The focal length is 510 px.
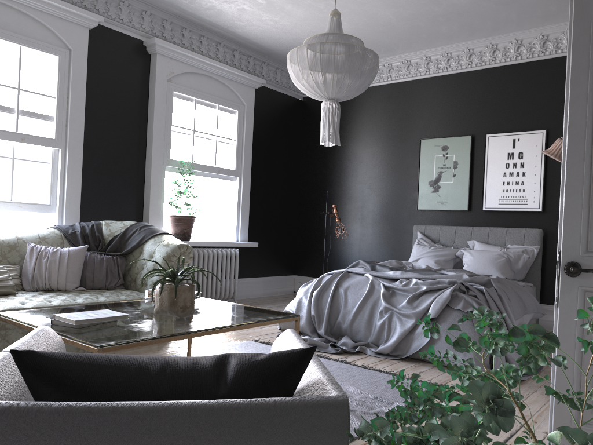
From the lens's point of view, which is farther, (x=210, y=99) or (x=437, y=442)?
(x=210, y=99)

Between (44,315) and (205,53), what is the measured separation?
5348mm

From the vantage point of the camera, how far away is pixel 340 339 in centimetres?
515

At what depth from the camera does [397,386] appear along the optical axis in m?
1.42

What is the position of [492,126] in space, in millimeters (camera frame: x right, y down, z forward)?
(2716, -1478, 7115)

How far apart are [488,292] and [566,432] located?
168 inches

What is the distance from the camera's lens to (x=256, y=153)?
8314mm

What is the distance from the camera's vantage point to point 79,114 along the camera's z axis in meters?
5.81

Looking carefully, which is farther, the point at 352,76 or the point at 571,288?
the point at 352,76

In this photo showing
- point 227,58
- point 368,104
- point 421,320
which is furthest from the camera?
point 368,104

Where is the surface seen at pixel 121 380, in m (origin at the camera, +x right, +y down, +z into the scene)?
(-0.35, 0.29, 1.02)

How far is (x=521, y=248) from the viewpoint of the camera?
6.63 metres

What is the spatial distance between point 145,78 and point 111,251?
257cm

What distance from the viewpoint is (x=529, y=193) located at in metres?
6.75

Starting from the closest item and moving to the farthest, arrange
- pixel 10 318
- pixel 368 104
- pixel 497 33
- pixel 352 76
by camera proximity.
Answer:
pixel 10 318, pixel 352 76, pixel 497 33, pixel 368 104

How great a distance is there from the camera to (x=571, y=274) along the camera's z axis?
8.42 feet

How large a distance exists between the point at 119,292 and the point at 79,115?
7.33ft

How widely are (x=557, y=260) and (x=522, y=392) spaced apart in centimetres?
161

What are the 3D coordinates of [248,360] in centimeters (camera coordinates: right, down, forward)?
(-10, 28, 111)

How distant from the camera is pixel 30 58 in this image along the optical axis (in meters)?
5.43

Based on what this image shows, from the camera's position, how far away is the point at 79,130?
5825 mm

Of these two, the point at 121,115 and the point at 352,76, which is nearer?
the point at 352,76

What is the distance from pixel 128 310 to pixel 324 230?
586 centimetres
